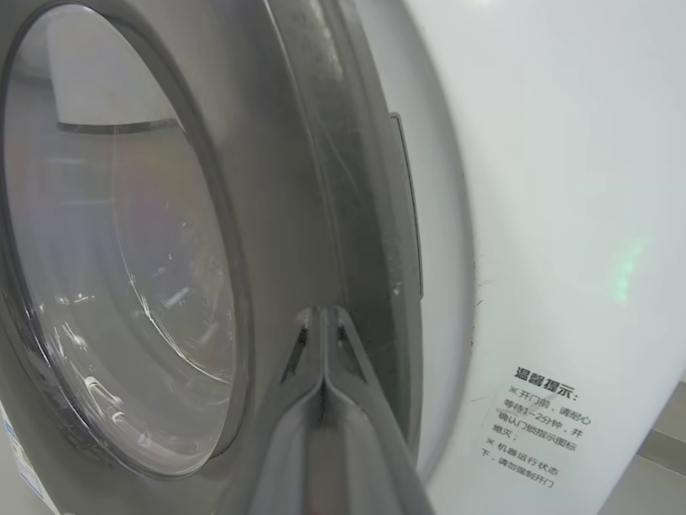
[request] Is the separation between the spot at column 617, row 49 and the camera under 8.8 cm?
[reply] No
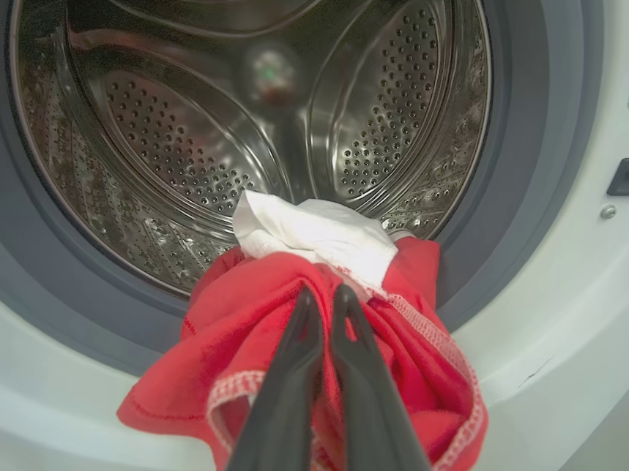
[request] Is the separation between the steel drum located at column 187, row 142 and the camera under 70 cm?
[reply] Yes
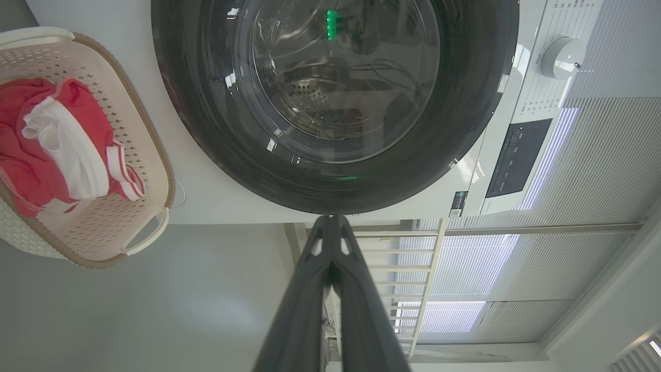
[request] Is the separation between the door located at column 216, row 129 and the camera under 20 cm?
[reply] No
